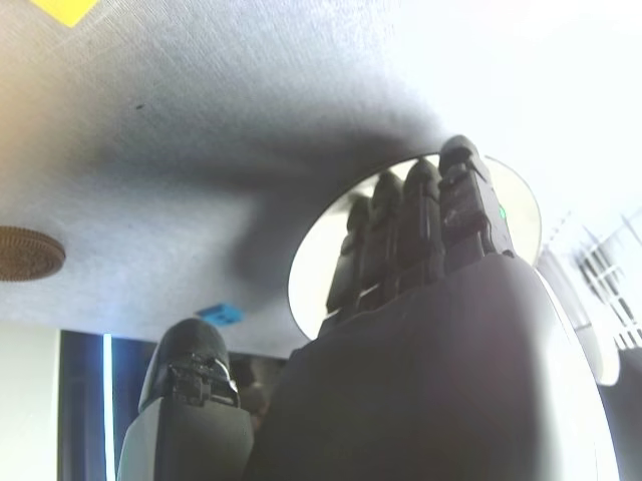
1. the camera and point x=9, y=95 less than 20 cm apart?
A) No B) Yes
B)
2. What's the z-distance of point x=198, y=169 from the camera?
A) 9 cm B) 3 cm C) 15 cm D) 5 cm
C)
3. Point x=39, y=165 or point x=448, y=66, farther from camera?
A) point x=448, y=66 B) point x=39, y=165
A)
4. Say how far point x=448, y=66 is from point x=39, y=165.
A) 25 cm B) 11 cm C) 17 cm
C)
